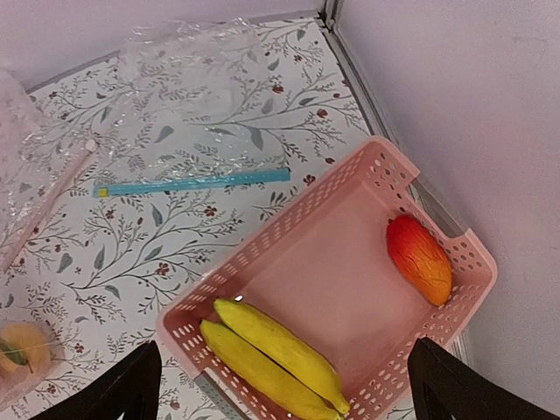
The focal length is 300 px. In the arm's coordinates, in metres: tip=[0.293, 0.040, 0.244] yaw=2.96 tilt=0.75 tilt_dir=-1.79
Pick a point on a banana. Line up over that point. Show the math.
Banana: pixel (272, 351)
Spot straight below the gripper: (277, 322)
Error right in the picture ~ -0.005 m
Error up in the picture ~ -0.028 m
Picture right, in the arm's axes = (cos(yaw), sin(yaw)) = (cos(2.96), sin(2.96)) = (-0.984, 0.181)
Picture up, in the arm's axes = (-sin(yaw), cos(yaw)) = (-0.181, -0.984)
Move = error right * picture right + error up * picture up = -0.005 * (-0.984, 0.181) + (-0.028) * (-0.181, -0.984) = (0.010, 0.027) m
Goal = tip + move = (0.293, 0.040) + (0.010, 0.027) = (0.303, 0.067) m
Distance to move = sqrt(0.010**2 + 0.027**2) = 0.029 m
Lined up before moving (within 0.02 m)? 0.029 >= 0.02, so no
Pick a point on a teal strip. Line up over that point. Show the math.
Teal strip: pixel (192, 183)
Spot straight below the gripper: (277, 322)
Error right in the picture ~ -0.102 m
Error up in the picture ~ 0.164 m
Picture right, in the arm's axes = (cos(yaw), sin(yaw)) = (cos(2.96), sin(2.96)) = (-0.984, 0.181)
Picture up, in the arm's axes = (-sin(yaw), cos(yaw)) = (-0.181, -0.984)
Move = error right * picture right + error up * picture up = -0.102 * (-0.984, 0.181) + 0.164 * (-0.181, -0.984) = (0.071, -0.180) m
Goal = tip + move = (0.293, 0.040) + (0.071, -0.180) = (0.364, -0.140) m
Distance to move = sqrt(0.071**2 + (-0.180)**2) = 0.193 m
Lined up before moving (within 0.02 m)? 0.193 >= 0.02, so no
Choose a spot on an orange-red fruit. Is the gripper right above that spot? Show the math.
Orange-red fruit: pixel (421, 257)
Spot straight below the gripper: (277, 322)
Error right in the picture ~ 0.155 m
Error up in the picture ~ 0.059 m
Picture right, in the arm's axes = (cos(yaw), sin(yaw)) = (cos(2.96), sin(2.96)) = (-0.984, 0.181)
Picture up, in the arm's axes = (-sin(yaw), cos(yaw)) = (-0.181, -0.984)
Move = error right * picture right + error up * picture up = 0.155 * (-0.984, 0.181) + 0.059 * (-0.181, -0.984) = (-0.163, -0.030) m
Goal = tip + move = (0.293, 0.040) + (-0.163, -0.030) = (0.130, 0.010) m
Distance to move = sqrt((-0.163)**2 + (-0.030)**2) = 0.166 m
Lined up (within 0.02 m)? 0.166 >= 0.02, so no
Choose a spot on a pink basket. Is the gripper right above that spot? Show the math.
Pink basket: pixel (385, 162)
Spot straight below the gripper: (277, 322)
Error right in the picture ~ 0.119 m
Error up in the picture ~ 0.161 m
Picture right, in the arm's axes = (cos(yaw), sin(yaw)) = (cos(2.96), sin(2.96)) = (-0.984, 0.181)
Picture up, in the arm's axes = (-sin(yaw), cos(yaw)) = (-0.181, -0.984)
Move = error right * picture right + error up * picture up = 0.119 * (-0.984, 0.181) + 0.161 * (-0.181, -0.984) = (-0.146, -0.137) m
Goal = tip + move = (0.293, 0.040) + (-0.146, -0.137) = (0.147, -0.097) m
Distance to move = sqrt((-0.146)**2 + (-0.137)**2) = 0.200 m
Lined up (within 0.02 m)? 0.200 >= 0.02, so no
